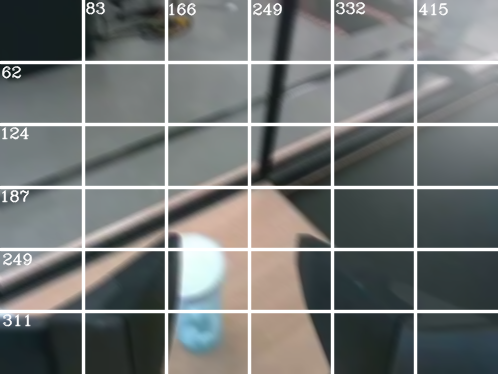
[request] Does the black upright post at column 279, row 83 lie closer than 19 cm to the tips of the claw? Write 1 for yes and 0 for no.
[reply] 1
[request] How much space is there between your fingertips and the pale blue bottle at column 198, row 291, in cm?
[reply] 2.2 cm
